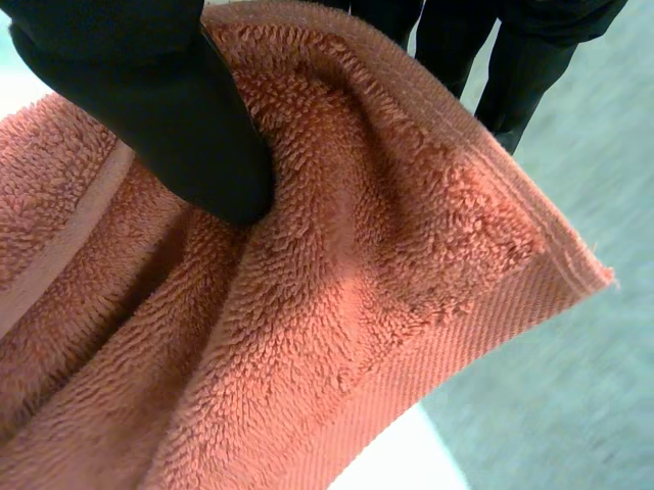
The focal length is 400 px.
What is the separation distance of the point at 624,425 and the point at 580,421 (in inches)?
1.99

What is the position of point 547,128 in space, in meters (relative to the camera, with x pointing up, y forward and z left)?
(0.158, 0.555, -0.311)

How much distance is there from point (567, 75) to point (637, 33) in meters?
0.08

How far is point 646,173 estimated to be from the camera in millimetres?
510

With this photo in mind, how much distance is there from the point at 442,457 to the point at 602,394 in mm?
250

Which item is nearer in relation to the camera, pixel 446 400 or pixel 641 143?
pixel 641 143

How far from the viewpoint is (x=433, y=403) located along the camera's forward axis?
2.174 ft

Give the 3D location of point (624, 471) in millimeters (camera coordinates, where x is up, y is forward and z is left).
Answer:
(-315, 549, -414)

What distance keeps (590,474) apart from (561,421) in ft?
0.26

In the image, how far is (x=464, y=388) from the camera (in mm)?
637

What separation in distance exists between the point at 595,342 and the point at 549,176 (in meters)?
0.24

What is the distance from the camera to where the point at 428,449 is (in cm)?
61.0

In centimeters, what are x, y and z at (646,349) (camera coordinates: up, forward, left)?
(-14.3, 52.6, -42.6)

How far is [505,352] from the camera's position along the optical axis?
0.61 meters

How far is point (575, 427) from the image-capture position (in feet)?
1.87

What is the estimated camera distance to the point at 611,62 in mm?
516

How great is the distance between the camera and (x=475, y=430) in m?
0.64

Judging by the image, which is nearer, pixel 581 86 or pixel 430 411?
pixel 581 86

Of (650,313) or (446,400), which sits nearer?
(650,313)

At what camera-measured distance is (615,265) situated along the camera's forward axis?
1.750 feet

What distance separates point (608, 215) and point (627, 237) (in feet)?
0.12
